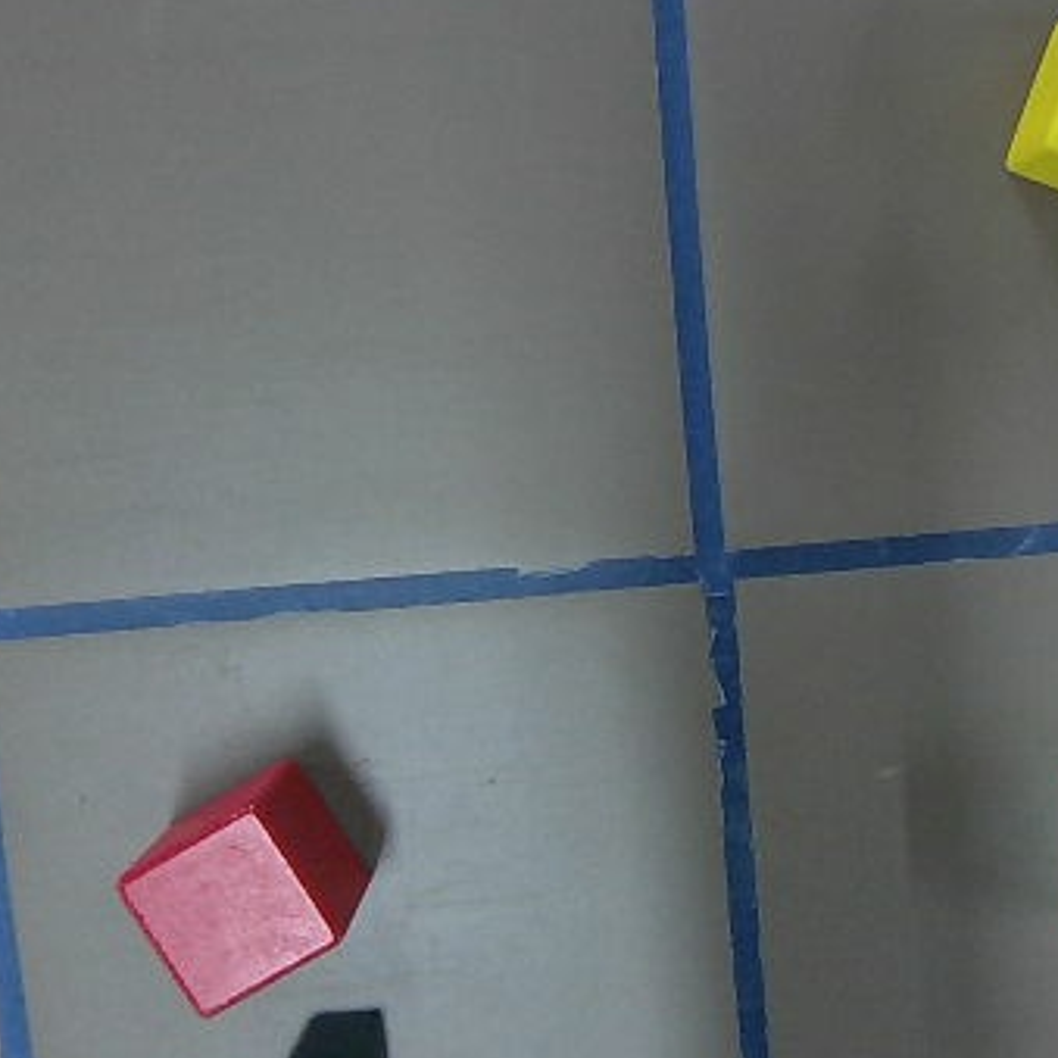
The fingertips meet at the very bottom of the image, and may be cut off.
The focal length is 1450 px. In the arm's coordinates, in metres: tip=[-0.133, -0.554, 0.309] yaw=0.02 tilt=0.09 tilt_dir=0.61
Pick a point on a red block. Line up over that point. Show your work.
Red block: pixel (251, 884)
Going straight down, the gripper lands at: (684, 630)
Error right in the picture ≈ -0.129 m
Error up in the picture ≈ -0.063 m
Picture right, in the arm's axes = (cos(yaw), sin(yaw)) = (cos(0.02), sin(0.02)) = (1.000, 0.020)
Picture up, in the arm's axes = (-sin(yaw), cos(yaw)) = (-0.020, 1.000)
Move = error right × picture right + error up × picture up = -0.129 × (1.000, 0.020) + (-0.063) × (-0.020, 1.000) = (-0.128, -0.066) m
Target = tip + move = (-0.133, -0.554) + (-0.128, -0.066) = (-0.261, -0.620) m
Distance to move = √((-0.128)² + (-0.066)²) = 0.144 m
Lined up to begin with (within 0.02 m)? 0.144 ≥ 0.02, so no
